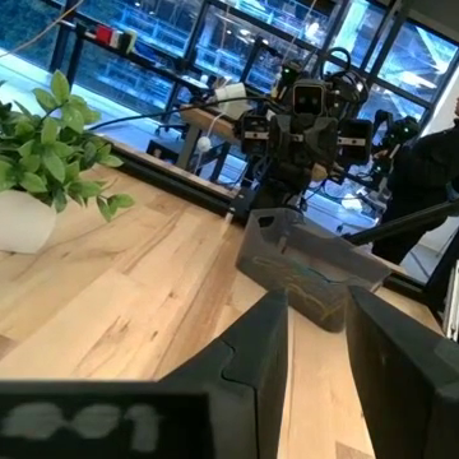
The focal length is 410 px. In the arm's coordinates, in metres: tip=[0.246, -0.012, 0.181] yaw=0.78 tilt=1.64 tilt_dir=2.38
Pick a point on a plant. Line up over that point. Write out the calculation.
Plant: pixel (21, 151)
Where the gripper would land: below the image
Offset right in the image: about -0.208 m
Offset up in the image: about 0.231 m
Image right, in the arm's axes = (cos(yaw), sin(yaw)) = (cos(0.78), sin(0.78)) = (0.711, 0.703)
Image up, in the arm's axes = (-sin(yaw), cos(yaw)) = (-0.703, 0.711)
Move = offset right * image right + offset up * image up = -0.208 * (0.711, 0.703) + 0.231 * (-0.703, 0.711) = (-0.310, 0.018) m
Target = tip + move = (0.246, -0.012) + (-0.310, 0.018) = (-0.064, 0.006) m
Distance to move = sqrt((-0.310)^2 + 0.018^2) = 0.311 m
Already lined up (within 0.02 m)? 0.311 >= 0.02, so no
